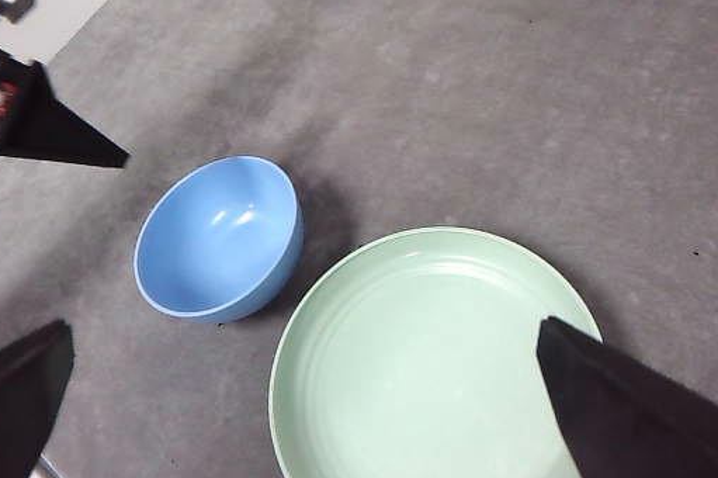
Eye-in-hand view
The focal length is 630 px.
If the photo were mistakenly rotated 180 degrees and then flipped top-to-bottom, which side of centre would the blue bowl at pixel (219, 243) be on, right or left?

right

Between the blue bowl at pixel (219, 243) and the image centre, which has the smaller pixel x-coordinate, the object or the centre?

the object

